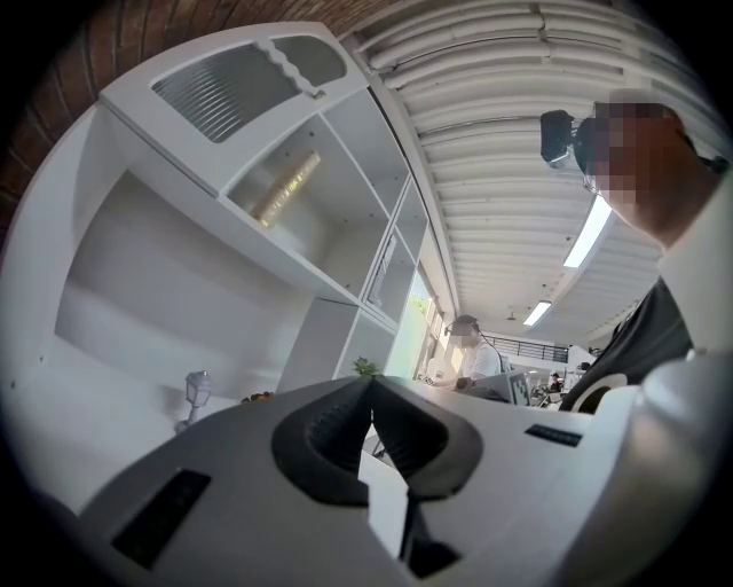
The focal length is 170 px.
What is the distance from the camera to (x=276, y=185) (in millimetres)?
279

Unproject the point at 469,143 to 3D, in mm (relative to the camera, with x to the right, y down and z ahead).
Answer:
(894, -1323, 1120)

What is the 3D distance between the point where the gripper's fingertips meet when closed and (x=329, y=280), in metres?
0.312

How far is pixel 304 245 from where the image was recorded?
59.1cm

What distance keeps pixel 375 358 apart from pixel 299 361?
0.290 meters

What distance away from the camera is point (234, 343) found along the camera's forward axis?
469 millimetres

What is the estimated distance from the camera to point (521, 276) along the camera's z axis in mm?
2332

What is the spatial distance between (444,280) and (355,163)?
2.887m

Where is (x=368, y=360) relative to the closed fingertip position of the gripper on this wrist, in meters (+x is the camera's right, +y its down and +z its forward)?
(-0.008, 0.216, 0.548)

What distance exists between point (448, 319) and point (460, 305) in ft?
1.593

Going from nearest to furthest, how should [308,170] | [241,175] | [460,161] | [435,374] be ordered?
[241,175] → [308,170] → [460,161] → [435,374]

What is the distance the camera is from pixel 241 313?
48.3 cm

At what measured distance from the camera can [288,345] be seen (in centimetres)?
63.6

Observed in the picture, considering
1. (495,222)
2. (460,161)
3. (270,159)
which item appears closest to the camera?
(270,159)

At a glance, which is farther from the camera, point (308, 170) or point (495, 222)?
point (495, 222)

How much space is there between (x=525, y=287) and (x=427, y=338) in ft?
6.994

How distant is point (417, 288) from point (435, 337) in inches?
67.16

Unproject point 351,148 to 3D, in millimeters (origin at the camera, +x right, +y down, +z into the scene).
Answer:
(-74, -624, 618)

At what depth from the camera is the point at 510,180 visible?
1227 millimetres

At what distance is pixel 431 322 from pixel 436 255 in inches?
68.61

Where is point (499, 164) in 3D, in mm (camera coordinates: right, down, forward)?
(1221, -1192, 1150)

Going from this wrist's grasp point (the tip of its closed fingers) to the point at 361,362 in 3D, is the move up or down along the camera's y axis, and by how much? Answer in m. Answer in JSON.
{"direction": "down", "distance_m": 0.207}

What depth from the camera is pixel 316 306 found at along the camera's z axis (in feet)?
1.912

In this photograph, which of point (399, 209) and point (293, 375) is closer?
point (293, 375)

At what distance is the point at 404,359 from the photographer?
268.1 cm

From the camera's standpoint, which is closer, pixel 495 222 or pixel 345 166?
pixel 345 166

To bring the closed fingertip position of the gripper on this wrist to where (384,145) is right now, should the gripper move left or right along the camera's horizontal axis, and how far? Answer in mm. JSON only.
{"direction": "right", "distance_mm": 57}
